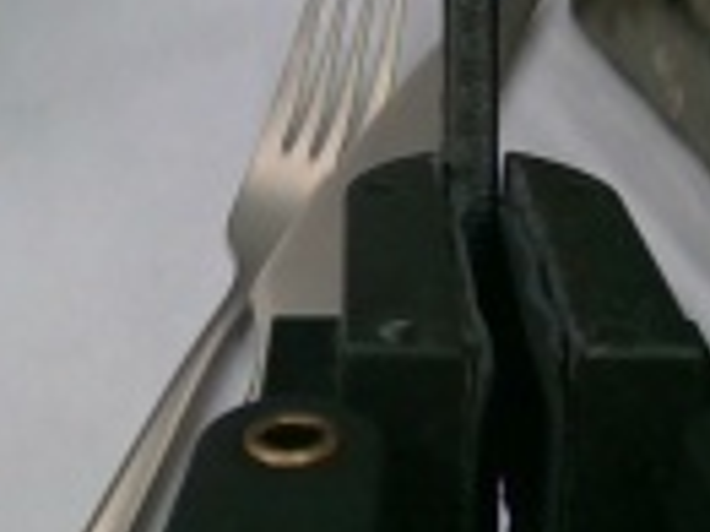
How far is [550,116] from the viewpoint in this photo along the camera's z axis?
0.750 ft

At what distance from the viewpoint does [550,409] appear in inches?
3.01

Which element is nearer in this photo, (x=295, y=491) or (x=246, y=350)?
(x=295, y=491)

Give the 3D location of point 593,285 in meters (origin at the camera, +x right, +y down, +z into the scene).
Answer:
(0.016, 0.001, 0.079)

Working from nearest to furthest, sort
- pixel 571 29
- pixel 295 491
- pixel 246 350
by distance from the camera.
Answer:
pixel 295 491 < pixel 246 350 < pixel 571 29

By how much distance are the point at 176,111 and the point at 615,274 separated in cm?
17.2

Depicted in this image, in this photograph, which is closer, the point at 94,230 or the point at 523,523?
the point at 523,523

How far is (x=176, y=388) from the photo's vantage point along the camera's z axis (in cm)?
20.1

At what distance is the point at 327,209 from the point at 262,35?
5.7cm

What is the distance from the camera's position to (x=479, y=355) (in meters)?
0.074

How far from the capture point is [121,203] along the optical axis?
0.229 m

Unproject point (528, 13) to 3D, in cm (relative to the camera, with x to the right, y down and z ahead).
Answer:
(3.6, -5.2, 23.9)

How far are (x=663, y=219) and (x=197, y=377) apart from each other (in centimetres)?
8.8

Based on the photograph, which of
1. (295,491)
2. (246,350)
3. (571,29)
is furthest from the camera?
(571,29)

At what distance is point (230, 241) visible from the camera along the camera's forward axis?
0.220m

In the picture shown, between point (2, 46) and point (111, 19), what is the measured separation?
0.025 metres

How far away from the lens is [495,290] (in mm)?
92

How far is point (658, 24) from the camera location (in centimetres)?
20.6

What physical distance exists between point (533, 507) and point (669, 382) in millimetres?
14

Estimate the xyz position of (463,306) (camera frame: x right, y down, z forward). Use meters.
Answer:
(0.007, 0.003, 0.078)

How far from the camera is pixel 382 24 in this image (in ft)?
0.811
